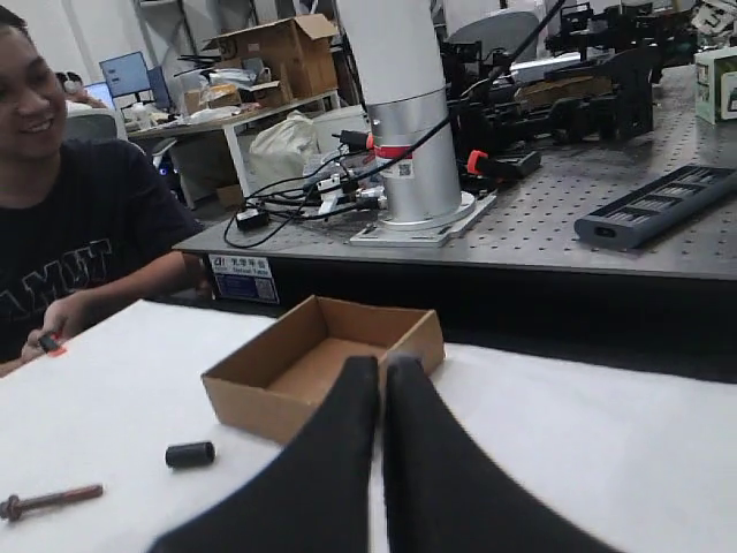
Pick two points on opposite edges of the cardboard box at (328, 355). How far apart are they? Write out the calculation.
Physical size ≈ 19.5 cm
Edge pixels: (214, 410), (422, 310)
Size in the image = √((422 - 214)² + (410 - 310)²) = 231 px
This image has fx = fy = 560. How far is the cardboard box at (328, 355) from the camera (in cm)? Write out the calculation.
Depth = focal length · physical size / size in the image = 560 · 19.5 / 231 = 47.3 cm
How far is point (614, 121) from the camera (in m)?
0.86
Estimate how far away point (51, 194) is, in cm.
88.4
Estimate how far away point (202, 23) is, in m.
4.54
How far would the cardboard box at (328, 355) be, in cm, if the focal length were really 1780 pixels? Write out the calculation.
Depth = focal length · physical size / size in the image = 1780 · 19.5 / 231 = 150.3 cm
